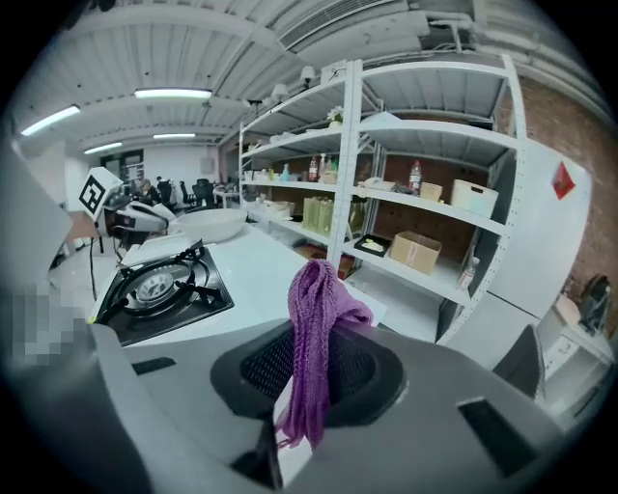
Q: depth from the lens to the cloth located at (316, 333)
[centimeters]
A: It's about 8.6 cm away.
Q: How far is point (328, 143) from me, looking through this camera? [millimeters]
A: Roughly 1181 mm.
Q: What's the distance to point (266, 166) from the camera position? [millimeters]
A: It's roughly 2467 mm from the lens.
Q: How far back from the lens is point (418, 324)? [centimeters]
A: Its depth is about 90.6 cm.
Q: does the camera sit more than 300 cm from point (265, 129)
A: no
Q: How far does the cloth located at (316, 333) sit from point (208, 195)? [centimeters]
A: Around 404.0 cm.
